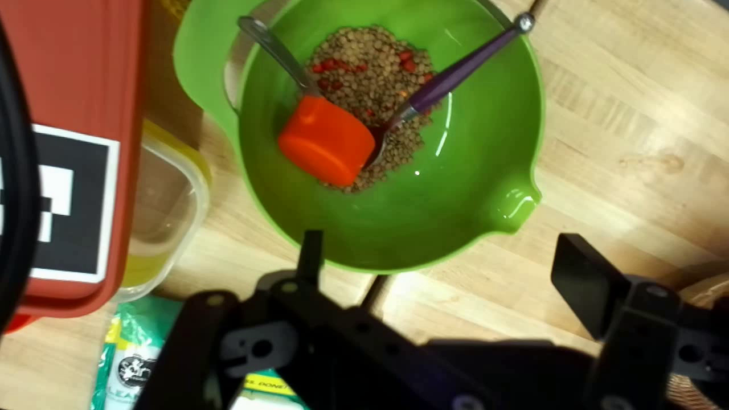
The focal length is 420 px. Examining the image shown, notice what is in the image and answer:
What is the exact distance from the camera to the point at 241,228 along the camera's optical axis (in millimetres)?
348

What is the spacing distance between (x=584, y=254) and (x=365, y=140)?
16.6 cm

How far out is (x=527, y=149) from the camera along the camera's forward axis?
0.27m

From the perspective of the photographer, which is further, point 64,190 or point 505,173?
point 505,173

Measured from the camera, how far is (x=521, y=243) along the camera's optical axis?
38.5 cm

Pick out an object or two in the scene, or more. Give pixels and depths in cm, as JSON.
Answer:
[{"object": "purple handle", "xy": [466, 68], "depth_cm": 25.3}]

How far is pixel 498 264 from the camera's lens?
389 millimetres

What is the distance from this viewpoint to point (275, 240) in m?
0.35

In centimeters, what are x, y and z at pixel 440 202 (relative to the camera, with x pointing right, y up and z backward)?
(5.8, 0.3, -32.5)

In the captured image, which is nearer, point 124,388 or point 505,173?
point 505,173

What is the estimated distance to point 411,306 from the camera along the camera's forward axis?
0.39 m

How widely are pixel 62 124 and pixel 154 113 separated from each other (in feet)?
0.29

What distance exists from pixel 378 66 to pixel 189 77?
0.13m

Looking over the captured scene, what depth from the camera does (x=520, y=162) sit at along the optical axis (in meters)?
0.27

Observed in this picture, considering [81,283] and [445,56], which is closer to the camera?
[81,283]

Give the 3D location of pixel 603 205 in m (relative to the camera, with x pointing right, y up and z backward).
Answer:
(0.217, 0.001, -0.383)

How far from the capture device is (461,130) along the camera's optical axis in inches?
12.67
